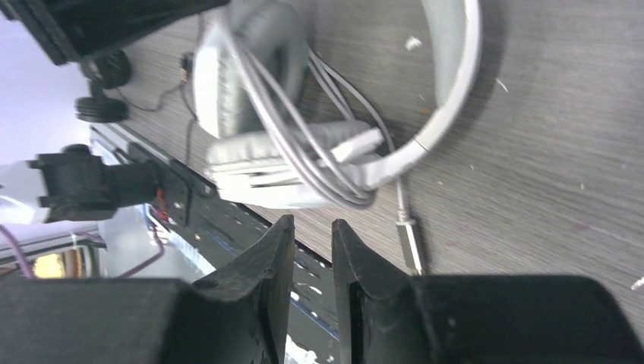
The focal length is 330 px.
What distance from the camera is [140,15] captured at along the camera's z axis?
5.87 inches

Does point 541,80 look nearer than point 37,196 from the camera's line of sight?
Yes

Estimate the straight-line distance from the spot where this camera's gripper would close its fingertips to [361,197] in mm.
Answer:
52

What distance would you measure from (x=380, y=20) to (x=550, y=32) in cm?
10.6

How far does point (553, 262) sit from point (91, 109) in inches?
24.05

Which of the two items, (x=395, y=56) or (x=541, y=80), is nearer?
(x=541, y=80)

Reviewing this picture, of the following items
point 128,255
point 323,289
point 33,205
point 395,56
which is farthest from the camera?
point 128,255

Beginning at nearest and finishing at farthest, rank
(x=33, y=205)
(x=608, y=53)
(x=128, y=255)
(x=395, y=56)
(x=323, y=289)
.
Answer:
(x=608, y=53) → (x=395, y=56) → (x=323, y=289) → (x=33, y=205) → (x=128, y=255)

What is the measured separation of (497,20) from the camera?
0.186m

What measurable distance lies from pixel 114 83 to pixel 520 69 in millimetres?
525

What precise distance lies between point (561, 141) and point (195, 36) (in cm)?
38.0

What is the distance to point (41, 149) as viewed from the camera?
638mm

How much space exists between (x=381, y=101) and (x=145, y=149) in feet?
1.408

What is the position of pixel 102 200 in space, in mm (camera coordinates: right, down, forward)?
(-272, 18, 412)

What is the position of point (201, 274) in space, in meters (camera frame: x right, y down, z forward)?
(-0.163, 0.124, 0.460)

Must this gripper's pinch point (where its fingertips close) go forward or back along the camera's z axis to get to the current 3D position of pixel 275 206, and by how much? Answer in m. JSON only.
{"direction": "forward", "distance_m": 0.046}

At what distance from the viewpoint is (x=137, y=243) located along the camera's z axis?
61.0cm

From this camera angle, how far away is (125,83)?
50.6cm

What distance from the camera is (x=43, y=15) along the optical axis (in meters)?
0.122

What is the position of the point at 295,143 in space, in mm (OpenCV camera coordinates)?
(-12, -23, 176)

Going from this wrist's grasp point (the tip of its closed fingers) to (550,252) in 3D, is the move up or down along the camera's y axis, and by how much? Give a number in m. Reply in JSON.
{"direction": "down", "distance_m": 0.020}

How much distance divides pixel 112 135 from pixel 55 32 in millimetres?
563

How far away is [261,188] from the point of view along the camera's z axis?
194 millimetres

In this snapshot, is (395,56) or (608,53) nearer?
(608,53)

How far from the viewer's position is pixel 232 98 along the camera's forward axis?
21.8 cm

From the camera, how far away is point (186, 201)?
445 mm

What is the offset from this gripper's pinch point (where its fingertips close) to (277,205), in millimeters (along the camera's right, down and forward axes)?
(-21, -6, 45)
